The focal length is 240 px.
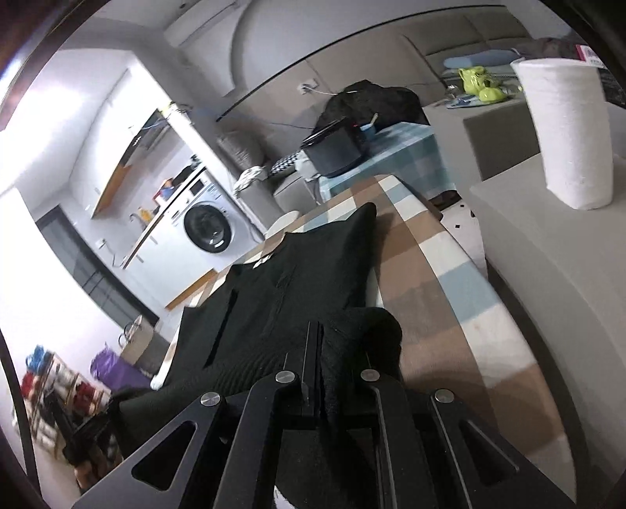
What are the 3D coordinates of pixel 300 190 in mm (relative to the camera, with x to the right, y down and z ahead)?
(-175, -590, 1693)

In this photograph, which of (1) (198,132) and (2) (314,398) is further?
(1) (198,132)

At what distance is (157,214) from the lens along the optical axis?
7.042ft

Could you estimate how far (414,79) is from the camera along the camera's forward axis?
1.886m

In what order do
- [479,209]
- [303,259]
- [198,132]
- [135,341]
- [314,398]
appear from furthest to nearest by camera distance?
[198,132]
[135,341]
[303,259]
[479,209]
[314,398]

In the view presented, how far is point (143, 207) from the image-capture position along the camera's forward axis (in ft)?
8.036

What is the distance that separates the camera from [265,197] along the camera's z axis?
1738 mm

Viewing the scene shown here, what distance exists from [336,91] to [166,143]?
6.613 feet

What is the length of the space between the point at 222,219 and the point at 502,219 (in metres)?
2.201

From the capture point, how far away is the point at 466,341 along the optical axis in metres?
0.170

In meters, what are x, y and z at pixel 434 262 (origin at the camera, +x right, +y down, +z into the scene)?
(0.126, -0.010, 0.255)

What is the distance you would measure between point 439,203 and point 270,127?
2052 mm

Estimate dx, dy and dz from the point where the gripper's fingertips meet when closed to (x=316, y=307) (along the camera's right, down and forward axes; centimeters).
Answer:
(-1.1, 0.9, 16.8)

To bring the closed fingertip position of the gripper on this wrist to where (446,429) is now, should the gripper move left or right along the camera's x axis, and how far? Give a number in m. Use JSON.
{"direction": "right", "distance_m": 0.036}

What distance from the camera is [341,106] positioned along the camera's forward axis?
1505 millimetres

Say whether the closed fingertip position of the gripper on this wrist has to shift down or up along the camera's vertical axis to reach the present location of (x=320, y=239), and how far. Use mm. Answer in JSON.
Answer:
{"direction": "up", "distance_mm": 90}

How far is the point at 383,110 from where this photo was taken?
50.39 inches

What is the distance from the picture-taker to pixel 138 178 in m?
2.262

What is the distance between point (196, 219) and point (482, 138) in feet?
7.894

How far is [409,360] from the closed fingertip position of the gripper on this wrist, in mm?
105

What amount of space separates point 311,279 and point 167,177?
291.7cm

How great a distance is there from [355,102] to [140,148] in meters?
2.463

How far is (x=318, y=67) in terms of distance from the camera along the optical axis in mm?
1877

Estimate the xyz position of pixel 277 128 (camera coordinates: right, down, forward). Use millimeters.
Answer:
(-493, -1520, 2216)

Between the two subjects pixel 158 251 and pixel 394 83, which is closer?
pixel 394 83

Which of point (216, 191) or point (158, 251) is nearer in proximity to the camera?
point (216, 191)

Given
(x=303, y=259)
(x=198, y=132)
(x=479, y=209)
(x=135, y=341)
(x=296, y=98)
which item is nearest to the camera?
(x=479, y=209)
